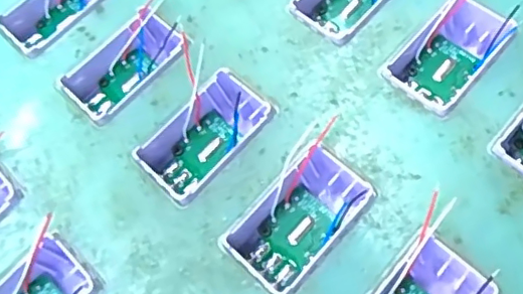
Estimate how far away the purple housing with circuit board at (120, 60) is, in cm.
15.4
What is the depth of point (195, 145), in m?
0.136
